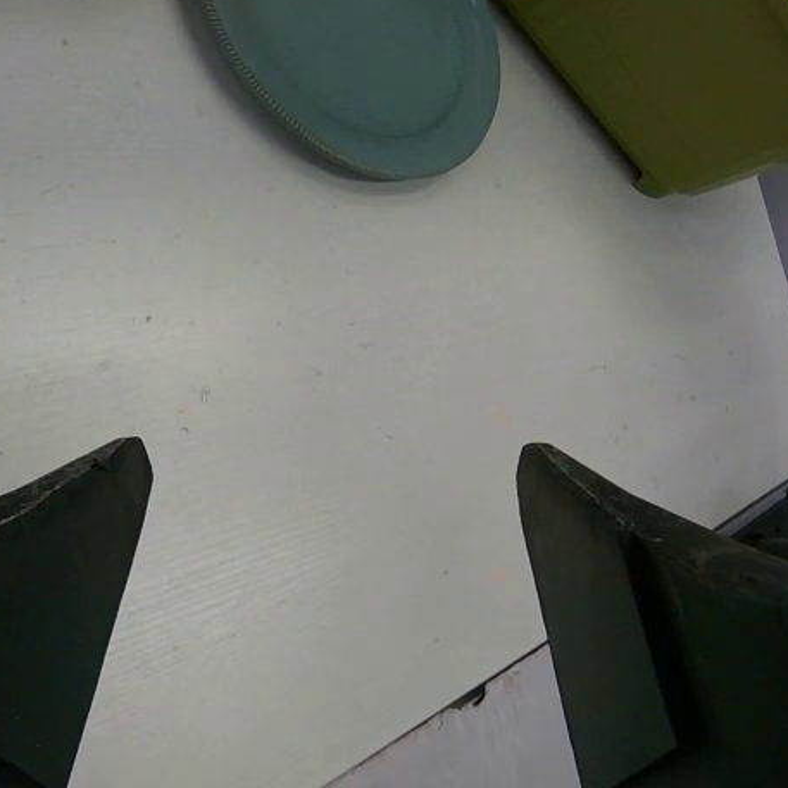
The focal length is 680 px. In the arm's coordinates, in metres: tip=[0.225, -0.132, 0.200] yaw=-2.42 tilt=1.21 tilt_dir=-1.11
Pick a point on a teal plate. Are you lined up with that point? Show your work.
Teal plate: at (369, 54)
Where the gripper would land if it went straight down: (109, 502)
Gap right in the picture ≈ 0.125 m
Gap up in the picture ≈ 0.274 m
Picture right, in the arm's axes = (cos(yaw), sin(yaw)) = (cos(-2.42), sin(-2.42)) = (-0.751, -0.661)
Picture up, in the arm's axes = (-sin(yaw), cos(yaw)) = (0.661, -0.751)
Move = gap right × picture right + gap up × picture up = 0.125 × (-0.751, -0.661) + 0.274 × (0.661, -0.751) = (0.087, -0.288) m
New position = tip + move = (0.225, -0.132) + (0.087, -0.288) = (0.312, -0.420) m
Distance to move = √(0.087² + (-0.288)²) = 0.301 m
Lined up (within 0.02 m)? 0.301 ≥ 0.02, so no
